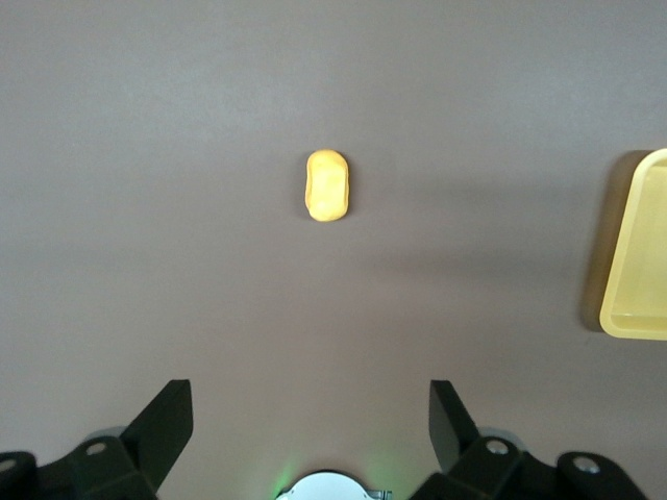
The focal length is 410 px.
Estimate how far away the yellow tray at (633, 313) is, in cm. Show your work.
Actual span: about 22.9 cm
Edges: (633, 173), (633, 338)
Apparent span = 338 - 173 = 165 px
Distance from the camera = focal length * actual span / apparent span = 410 * 22.9 / 165 = 56.9 cm
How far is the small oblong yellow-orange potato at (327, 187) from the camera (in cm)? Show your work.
Actual span: about 8.9 cm
Edges: (327, 150), (327, 221)
Apparent span = 221 - 150 = 71 px
Distance from the camera = focal length * actual span / apparent span = 410 * 8.9 / 71 = 51.4 cm
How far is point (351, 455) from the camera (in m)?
0.673
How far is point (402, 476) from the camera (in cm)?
67.9
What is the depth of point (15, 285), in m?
0.618
